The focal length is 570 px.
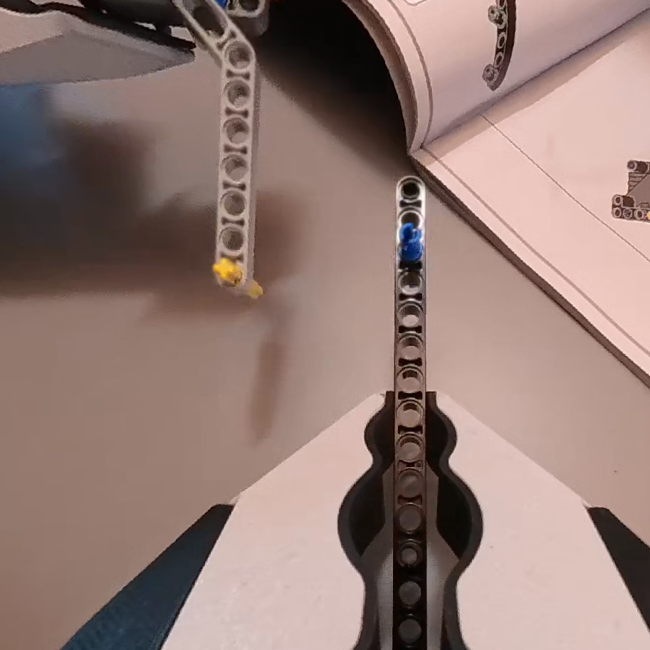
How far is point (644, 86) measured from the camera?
0.221 m

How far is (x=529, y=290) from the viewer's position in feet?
0.609

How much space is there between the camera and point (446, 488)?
97 mm

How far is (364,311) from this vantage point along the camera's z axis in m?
0.191

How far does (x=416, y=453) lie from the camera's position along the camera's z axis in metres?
0.127

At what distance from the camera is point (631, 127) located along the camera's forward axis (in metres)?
0.212
